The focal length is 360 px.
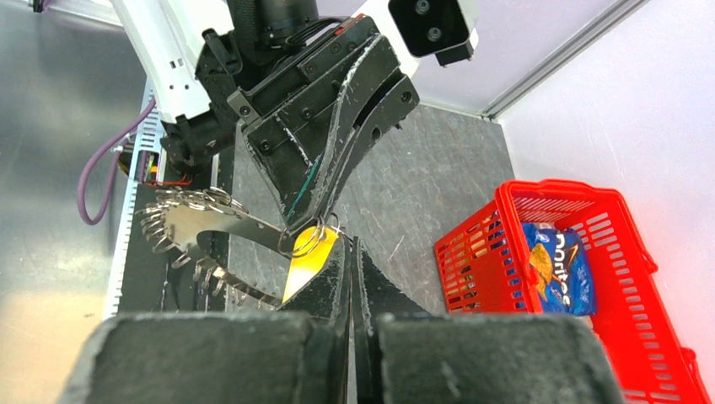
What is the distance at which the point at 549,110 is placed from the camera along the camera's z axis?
88.7 centimetres

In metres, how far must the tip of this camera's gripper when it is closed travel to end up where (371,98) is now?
0.100

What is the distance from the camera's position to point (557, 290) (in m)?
0.649

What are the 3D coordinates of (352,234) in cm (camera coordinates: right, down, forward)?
(-0.8, 5.9, 68.4)

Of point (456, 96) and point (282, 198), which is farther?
point (456, 96)

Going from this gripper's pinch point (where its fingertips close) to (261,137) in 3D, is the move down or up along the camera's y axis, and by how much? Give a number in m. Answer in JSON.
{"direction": "up", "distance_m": 0.055}

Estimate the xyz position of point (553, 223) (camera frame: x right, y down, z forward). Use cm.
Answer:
(40.6, 4.3, 74.2)

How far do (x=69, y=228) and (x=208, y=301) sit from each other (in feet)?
0.699

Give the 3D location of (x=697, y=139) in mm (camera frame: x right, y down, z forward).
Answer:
(592, -110, 624)

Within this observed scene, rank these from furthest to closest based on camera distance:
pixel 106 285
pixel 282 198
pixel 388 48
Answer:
pixel 106 285
pixel 388 48
pixel 282 198

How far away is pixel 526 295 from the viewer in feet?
1.655

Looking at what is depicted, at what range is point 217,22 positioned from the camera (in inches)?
12.22

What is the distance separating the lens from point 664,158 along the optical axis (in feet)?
2.180

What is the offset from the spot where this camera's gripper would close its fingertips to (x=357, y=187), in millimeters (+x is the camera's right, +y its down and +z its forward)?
(6, -49, 581)

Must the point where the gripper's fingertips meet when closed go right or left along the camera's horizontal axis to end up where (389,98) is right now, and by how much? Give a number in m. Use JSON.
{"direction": "right", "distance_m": 0.022}

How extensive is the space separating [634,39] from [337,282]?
0.910 m

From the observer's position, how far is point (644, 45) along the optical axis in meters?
0.704

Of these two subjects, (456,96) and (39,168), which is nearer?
(39,168)

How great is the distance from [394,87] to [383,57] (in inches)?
0.72

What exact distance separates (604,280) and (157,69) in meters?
0.823

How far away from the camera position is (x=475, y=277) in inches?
24.59

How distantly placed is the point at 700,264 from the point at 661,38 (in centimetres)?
42.2

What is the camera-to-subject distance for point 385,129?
0.215 metres

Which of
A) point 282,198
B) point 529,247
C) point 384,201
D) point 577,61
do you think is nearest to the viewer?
point 282,198

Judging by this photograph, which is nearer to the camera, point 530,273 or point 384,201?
point 530,273

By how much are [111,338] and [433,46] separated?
0.777ft

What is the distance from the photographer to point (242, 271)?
576 mm
